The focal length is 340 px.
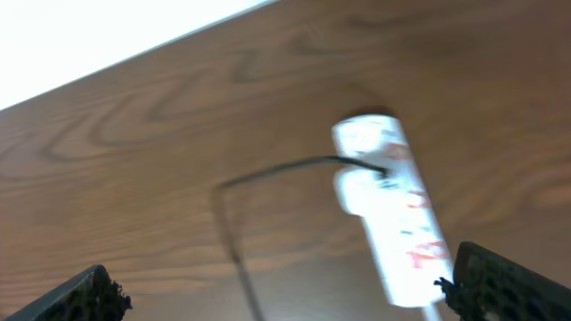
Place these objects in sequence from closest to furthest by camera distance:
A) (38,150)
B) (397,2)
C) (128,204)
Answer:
1. (397,2)
2. (128,204)
3. (38,150)

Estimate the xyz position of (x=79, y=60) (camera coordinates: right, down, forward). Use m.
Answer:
(-0.302, -0.146, 0.478)

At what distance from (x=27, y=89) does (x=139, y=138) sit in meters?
0.209

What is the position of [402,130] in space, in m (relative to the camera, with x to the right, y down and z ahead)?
(0.138, -0.035, 0.406)

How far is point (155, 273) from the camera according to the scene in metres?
0.439

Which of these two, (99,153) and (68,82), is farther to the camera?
(68,82)

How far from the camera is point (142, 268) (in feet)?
1.458

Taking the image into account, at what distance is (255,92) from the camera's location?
0.453m

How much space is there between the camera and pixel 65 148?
0.504 metres

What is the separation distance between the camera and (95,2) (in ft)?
1.269

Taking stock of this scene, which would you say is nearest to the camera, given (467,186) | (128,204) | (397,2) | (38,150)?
(467,186)

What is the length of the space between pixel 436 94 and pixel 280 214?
234 mm

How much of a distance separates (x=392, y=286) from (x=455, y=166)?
0.152 m

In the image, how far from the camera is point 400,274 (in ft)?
1.173

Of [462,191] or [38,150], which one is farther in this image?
[38,150]

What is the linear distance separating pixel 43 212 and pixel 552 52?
2.309ft

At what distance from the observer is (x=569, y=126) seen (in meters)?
0.372

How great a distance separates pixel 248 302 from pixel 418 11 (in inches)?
16.34

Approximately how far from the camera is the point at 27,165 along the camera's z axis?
0.514 metres

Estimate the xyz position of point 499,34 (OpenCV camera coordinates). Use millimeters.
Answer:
(250, -147, 402)

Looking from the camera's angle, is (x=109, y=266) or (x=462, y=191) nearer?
(x=462, y=191)

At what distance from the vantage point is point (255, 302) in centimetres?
40.6

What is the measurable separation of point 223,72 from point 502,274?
0.442 metres
